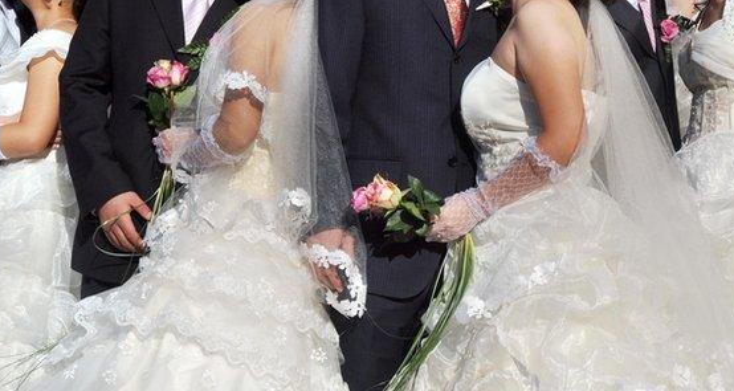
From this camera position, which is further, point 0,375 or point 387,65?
point 0,375

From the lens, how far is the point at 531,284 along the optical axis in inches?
132

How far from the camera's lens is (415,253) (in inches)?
143

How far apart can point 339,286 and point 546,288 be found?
572mm

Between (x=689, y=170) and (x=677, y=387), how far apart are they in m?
1.37

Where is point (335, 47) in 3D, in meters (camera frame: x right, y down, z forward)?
(-0.09, -0.42, 3.59)

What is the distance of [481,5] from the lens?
149 inches

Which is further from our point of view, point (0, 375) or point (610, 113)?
point (0, 375)

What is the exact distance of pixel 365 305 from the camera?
3.56 meters

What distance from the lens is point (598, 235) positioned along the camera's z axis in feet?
11.3

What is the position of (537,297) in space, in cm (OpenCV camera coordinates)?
(44, 26, 333)

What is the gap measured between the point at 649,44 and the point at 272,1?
1.69 m

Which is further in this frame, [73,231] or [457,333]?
[73,231]

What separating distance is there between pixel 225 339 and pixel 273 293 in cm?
19

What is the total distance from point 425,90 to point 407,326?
68 cm

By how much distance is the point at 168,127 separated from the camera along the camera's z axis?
4.08 m

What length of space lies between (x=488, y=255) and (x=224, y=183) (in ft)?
2.60

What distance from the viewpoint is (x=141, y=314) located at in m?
3.49

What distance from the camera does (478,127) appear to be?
3604mm

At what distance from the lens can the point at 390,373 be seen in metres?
3.63

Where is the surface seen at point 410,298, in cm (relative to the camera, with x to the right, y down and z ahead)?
(12, 29, 361)
